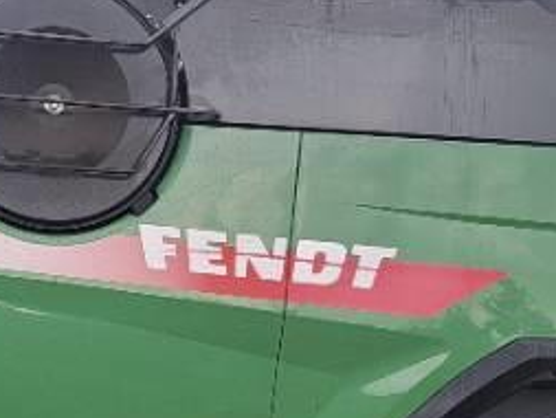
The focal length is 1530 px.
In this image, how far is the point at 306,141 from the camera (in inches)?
262

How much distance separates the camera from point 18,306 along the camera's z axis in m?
6.20

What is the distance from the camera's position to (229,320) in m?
6.43

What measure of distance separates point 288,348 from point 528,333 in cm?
108

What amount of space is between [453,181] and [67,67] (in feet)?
5.76

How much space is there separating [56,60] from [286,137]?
3.42ft

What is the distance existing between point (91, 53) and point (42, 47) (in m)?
0.21

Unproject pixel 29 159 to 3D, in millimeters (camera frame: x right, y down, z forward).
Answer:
(-1031, -208, 6285)

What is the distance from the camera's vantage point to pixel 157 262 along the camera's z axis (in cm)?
637

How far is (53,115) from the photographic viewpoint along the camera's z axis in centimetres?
636

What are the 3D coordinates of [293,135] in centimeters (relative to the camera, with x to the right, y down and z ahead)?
(6, -31, 665)

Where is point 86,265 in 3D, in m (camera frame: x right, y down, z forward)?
(-0.79, 0.23, 6.29)

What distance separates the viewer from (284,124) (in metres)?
6.66

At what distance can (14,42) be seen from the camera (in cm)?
637

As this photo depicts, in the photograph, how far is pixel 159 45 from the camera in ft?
21.5

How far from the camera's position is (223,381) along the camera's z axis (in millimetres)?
6415

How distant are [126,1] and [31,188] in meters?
0.97

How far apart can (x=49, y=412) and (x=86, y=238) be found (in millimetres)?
738
